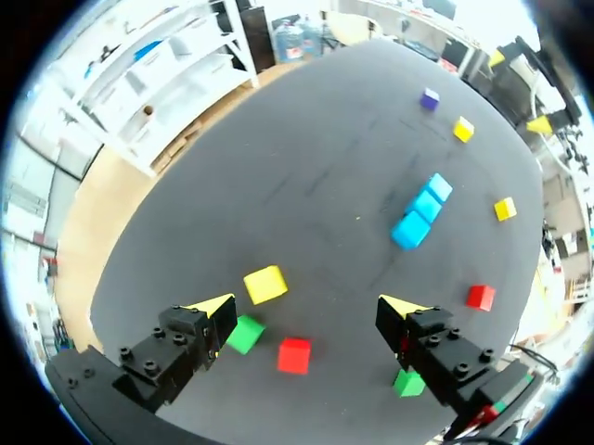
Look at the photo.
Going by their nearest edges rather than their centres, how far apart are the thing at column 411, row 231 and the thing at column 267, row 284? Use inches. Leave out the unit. 5.2
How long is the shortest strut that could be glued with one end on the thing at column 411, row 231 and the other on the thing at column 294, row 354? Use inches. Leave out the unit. 5.8
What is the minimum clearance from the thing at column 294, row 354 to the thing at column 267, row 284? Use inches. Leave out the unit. 1.9
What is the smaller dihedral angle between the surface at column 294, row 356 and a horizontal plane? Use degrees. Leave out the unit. 4
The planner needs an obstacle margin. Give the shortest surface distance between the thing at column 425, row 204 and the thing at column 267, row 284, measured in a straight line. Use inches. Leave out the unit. 6.2
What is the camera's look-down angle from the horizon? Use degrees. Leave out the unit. 74
